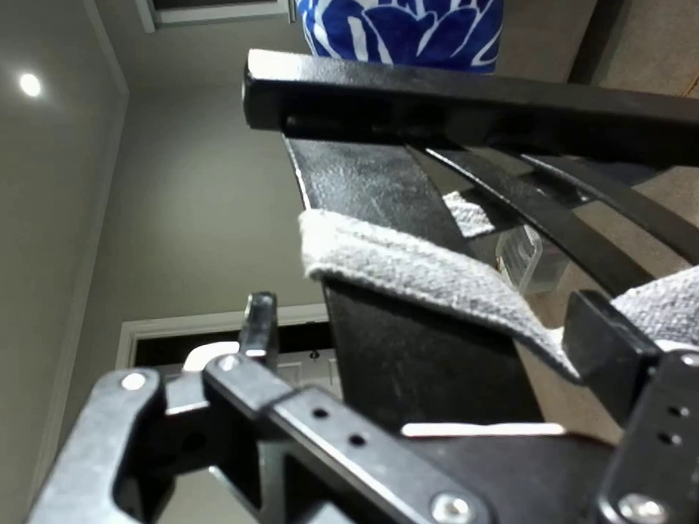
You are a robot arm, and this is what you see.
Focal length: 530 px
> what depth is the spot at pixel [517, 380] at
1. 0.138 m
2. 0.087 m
1.
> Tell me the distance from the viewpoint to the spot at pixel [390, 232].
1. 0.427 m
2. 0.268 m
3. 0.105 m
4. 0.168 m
4.
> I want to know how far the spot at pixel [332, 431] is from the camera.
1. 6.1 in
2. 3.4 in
2.
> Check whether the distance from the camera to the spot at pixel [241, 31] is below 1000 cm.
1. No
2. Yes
2.
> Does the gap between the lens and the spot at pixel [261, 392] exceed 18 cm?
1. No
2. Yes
1.
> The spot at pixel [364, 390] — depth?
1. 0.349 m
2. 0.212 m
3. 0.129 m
3.
